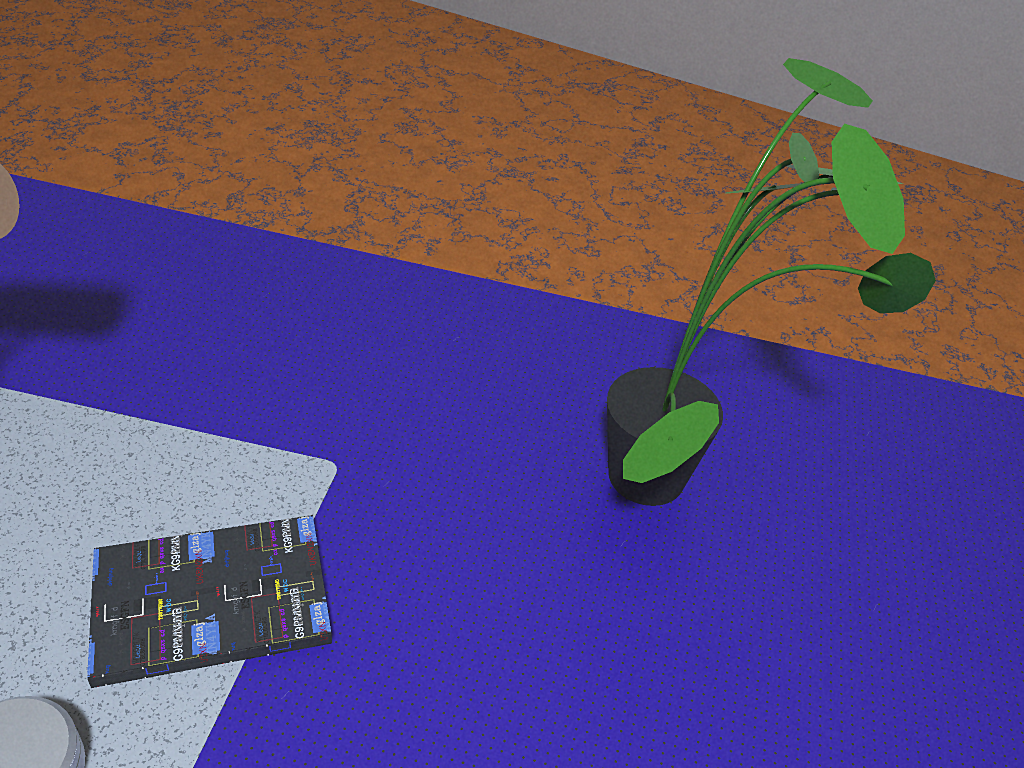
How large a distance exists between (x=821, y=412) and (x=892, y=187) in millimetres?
408

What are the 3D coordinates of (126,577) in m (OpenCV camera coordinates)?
(-0.302, 0.152, 0.749)

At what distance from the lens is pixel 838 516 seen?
878mm

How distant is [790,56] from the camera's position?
3.300 metres

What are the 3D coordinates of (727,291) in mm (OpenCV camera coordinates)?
(579, -248, 2566)

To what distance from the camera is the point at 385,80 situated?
3326mm

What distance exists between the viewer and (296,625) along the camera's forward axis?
0.730 metres

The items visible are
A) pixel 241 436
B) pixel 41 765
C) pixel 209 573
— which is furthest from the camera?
pixel 241 436

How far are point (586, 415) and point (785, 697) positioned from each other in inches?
12.97

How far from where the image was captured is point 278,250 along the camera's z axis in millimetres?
1111

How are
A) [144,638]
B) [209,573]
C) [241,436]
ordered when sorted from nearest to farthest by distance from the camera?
[144,638], [209,573], [241,436]

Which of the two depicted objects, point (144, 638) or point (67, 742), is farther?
point (144, 638)

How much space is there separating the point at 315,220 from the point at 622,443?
200.1cm

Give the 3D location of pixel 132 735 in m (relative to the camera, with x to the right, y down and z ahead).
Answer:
(-0.266, 0.246, 0.669)

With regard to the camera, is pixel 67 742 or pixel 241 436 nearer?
pixel 67 742

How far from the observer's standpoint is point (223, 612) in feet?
2.404

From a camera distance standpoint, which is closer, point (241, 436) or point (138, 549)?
point (138, 549)

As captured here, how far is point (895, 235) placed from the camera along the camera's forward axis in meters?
0.611

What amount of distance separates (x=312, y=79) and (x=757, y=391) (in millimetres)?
2688

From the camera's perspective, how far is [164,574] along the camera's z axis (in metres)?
0.754

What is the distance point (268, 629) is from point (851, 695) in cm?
45.2

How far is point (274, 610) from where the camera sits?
738 millimetres

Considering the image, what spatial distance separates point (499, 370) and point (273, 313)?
25.3 cm
